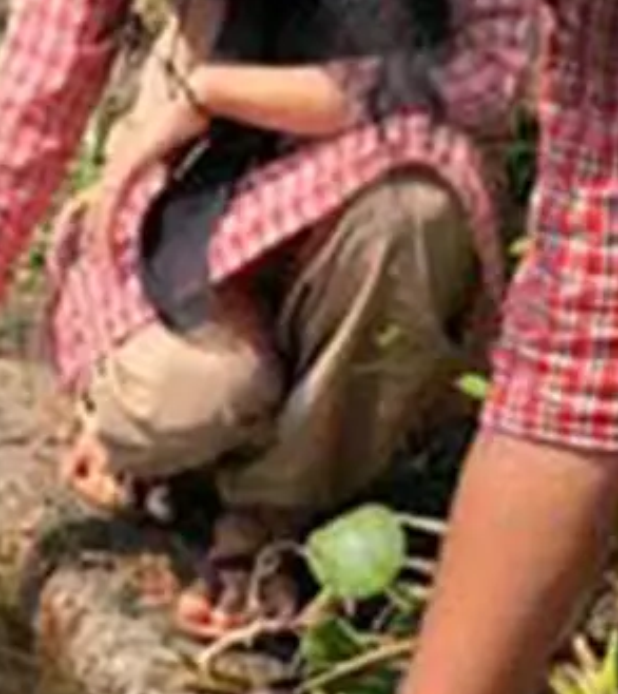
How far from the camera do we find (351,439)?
4.34 metres

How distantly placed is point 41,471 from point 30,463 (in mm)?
29

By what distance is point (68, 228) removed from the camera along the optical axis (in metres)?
4.58

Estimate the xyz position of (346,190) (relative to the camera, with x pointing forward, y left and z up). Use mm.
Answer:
(4189, -38, 157)

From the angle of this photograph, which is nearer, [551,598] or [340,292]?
[551,598]

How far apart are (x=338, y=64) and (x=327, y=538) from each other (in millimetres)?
555

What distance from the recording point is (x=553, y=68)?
9.46ft

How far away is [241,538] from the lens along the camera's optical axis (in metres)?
4.35

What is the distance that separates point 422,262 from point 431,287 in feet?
0.13

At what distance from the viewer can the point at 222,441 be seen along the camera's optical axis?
4313 mm

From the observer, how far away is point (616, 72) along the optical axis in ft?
9.27

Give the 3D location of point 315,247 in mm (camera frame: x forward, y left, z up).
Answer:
(4244, -6, 101)

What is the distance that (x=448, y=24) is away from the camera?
3.29 m

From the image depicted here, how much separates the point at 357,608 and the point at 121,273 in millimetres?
469

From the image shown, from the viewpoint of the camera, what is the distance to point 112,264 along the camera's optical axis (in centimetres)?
441

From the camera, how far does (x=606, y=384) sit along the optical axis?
292 cm

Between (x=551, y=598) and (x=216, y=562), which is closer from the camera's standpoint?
(x=551, y=598)

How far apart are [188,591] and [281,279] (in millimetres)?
339

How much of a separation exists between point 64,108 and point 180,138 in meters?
0.13

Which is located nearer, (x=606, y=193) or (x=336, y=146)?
(x=606, y=193)

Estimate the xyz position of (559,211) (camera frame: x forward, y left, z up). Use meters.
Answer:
(2.90, -0.18, 0.09)
